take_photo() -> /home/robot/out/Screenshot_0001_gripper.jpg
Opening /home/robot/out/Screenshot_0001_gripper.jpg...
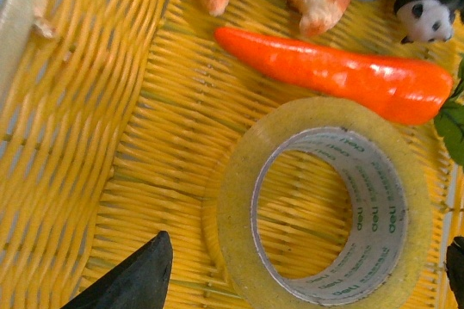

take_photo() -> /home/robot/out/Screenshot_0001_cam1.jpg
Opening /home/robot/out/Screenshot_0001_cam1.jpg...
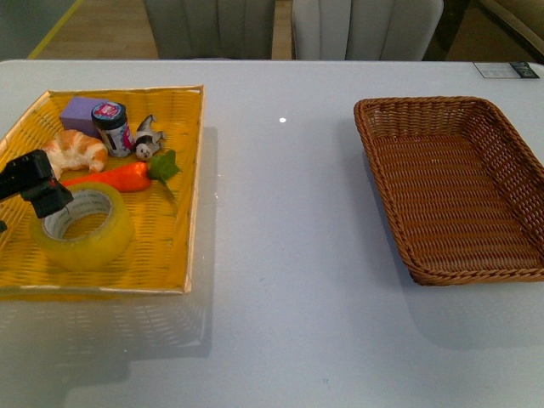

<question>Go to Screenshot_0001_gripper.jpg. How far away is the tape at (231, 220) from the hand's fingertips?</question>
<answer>45 mm</answer>
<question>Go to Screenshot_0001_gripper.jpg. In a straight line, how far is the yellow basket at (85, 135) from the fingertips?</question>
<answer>110 mm</answer>
